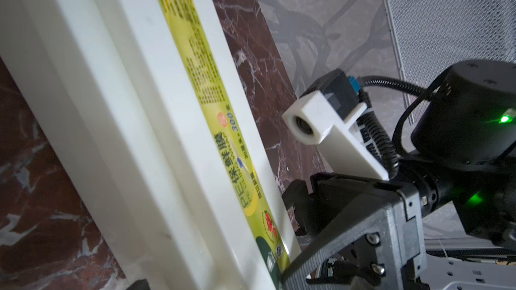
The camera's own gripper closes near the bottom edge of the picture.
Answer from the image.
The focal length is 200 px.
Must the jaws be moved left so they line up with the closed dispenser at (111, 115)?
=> yes
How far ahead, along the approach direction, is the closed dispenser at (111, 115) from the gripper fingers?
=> 0.02 m
